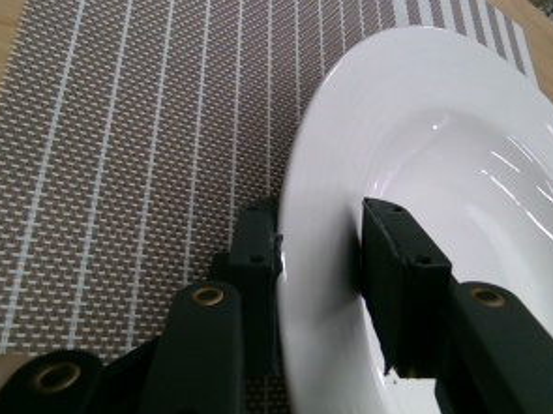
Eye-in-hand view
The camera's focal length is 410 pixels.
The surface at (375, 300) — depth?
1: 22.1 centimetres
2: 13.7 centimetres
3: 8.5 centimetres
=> 3
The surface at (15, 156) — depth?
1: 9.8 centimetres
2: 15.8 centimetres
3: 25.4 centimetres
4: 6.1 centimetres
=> 1
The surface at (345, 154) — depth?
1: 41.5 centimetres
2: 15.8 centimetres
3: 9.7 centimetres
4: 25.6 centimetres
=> 3
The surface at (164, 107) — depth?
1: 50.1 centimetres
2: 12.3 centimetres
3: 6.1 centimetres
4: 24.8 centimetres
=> 2
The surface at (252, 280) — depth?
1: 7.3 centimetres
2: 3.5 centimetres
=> 1
